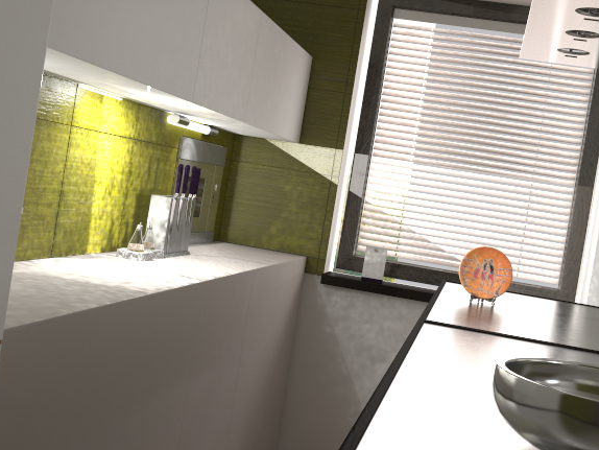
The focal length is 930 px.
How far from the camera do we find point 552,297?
4.52 meters

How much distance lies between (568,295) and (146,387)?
2.62 metres

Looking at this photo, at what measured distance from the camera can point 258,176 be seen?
15.2 feet

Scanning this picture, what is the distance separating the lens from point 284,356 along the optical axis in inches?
175

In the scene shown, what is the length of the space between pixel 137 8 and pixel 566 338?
1440mm

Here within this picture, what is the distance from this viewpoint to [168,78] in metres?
2.67

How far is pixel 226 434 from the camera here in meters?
3.55

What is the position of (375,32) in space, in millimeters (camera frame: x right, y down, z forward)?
(384, -975, 4673)

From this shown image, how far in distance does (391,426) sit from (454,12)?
3668 mm

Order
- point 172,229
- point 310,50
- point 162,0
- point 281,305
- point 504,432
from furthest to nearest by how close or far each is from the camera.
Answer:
point 310,50, point 281,305, point 172,229, point 162,0, point 504,432

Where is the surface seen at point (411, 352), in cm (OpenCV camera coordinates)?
(23, 26, 188)

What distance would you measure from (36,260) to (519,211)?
2.61 m

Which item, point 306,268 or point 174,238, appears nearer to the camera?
point 174,238

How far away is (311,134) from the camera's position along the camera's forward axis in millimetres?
4583

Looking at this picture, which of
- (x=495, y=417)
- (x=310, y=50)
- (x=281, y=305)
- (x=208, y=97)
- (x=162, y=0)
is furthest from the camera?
(x=310, y=50)

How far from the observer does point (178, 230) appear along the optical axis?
3.57 metres

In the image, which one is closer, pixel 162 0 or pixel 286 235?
pixel 162 0

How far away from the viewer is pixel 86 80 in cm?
272

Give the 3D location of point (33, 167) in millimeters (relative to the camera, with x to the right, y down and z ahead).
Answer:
(-763, -165, 2680)

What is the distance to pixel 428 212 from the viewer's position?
4.67m

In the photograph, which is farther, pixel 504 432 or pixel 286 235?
pixel 286 235

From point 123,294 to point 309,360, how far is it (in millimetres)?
2353

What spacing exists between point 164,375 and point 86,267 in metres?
0.41
